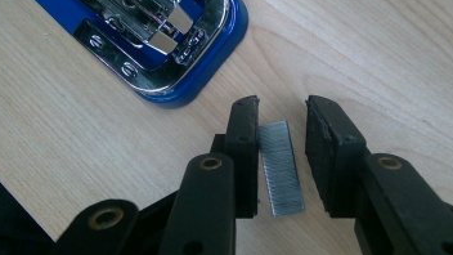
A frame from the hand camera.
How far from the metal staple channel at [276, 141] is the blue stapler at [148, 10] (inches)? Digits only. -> 2.6
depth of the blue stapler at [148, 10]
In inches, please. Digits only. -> 4.0
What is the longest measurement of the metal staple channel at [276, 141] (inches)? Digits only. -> 1.2
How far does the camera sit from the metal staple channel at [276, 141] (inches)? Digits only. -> 3.7
